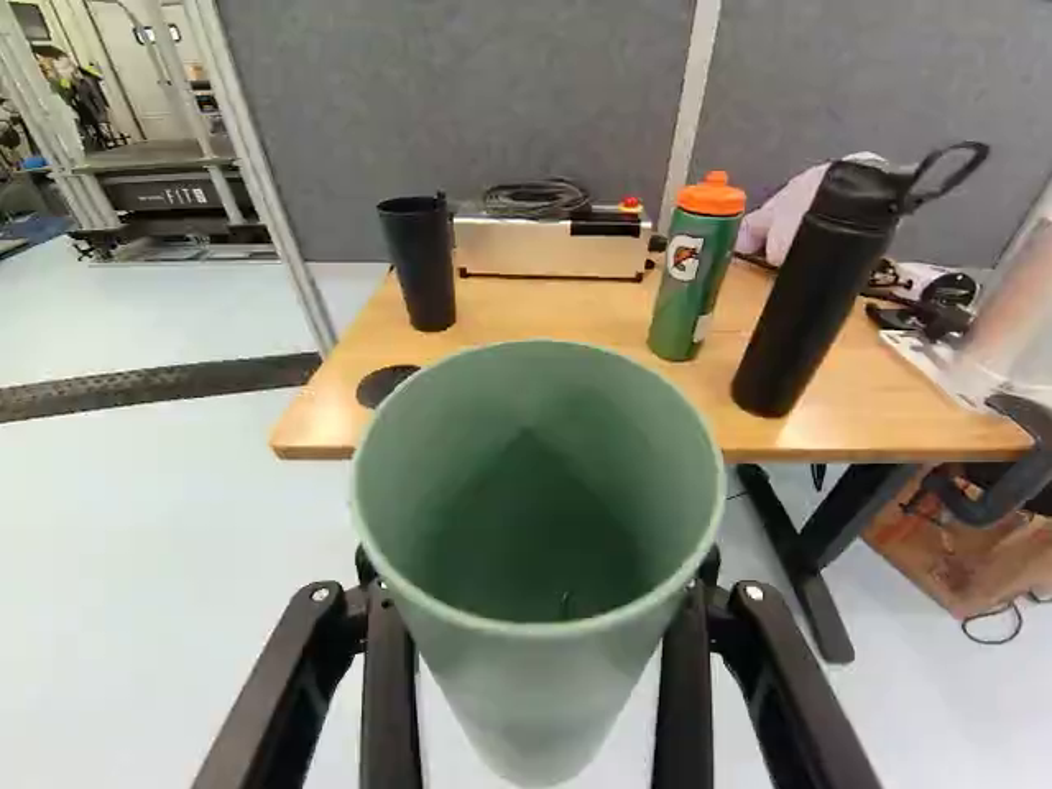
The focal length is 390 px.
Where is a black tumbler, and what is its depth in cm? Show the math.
Location: (424, 268)
Edge pixels: (393, 270), (452, 255)
Size in the image = √((452 − 393)² + (270 − 255)²) = 61 px
Actual size ≈ 8.2 cm
Distance from the camera = focal length × actual size / size in the image = 390 × 8.2 / 61 = 52.4 cm
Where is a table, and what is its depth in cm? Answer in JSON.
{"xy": [559, 314], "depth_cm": 63.6}
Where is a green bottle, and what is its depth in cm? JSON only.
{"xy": [691, 280], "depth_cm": 46.1}
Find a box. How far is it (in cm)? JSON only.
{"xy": [551, 247], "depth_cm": 70.3}
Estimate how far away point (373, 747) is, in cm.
8.0
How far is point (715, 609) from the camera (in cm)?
11.7
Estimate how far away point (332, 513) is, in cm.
114.4
